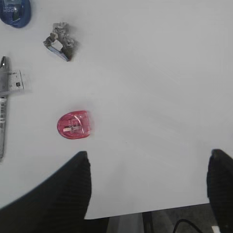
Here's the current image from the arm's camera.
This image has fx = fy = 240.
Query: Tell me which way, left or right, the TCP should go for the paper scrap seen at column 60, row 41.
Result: Hmm, left.
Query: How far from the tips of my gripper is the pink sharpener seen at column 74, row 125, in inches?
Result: roughly 8.7 inches
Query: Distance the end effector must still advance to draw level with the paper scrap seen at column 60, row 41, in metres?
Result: I'd say 0.216 metres.
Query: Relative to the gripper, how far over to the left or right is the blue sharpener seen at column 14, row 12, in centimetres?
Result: 16.4 centimetres left or so.
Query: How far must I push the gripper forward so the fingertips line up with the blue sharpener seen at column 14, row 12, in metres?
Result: I'd say 0.232 metres.
